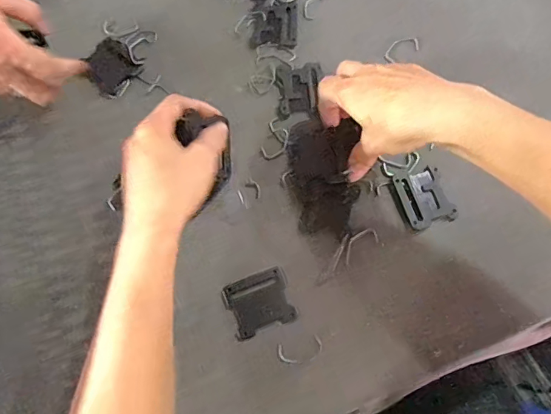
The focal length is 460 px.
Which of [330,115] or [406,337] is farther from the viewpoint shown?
[330,115]

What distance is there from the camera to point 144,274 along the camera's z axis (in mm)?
281

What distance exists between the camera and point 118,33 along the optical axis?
17.20 inches

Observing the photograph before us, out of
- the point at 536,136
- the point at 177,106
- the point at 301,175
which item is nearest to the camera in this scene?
the point at 536,136

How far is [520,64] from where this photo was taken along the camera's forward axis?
0.438 metres

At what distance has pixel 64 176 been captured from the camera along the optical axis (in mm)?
399

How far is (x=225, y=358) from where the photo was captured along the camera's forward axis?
348 millimetres

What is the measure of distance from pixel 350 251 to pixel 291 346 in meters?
0.089

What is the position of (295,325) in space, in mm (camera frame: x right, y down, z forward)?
(15, 93, 360)

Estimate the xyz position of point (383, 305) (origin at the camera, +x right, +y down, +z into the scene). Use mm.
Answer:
(85, 77, 363)

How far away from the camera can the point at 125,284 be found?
275 millimetres

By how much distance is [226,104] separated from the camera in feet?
1.369

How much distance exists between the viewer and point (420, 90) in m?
0.299

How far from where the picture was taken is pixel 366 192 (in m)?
0.391

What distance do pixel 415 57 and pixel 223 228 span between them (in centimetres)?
24.4

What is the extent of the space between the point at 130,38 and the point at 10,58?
121mm

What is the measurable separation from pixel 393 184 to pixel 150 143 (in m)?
0.204

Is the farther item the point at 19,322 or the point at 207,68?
the point at 207,68

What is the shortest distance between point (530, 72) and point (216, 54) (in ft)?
0.986

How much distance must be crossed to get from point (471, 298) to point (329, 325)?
11.6cm

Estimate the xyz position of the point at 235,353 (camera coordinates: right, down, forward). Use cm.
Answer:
(-3.1, 11.1, 35.0)

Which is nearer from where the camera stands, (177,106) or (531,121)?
(531,121)

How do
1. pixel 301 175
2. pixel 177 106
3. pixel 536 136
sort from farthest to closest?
pixel 301 175 > pixel 177 106 > pixel 536 136
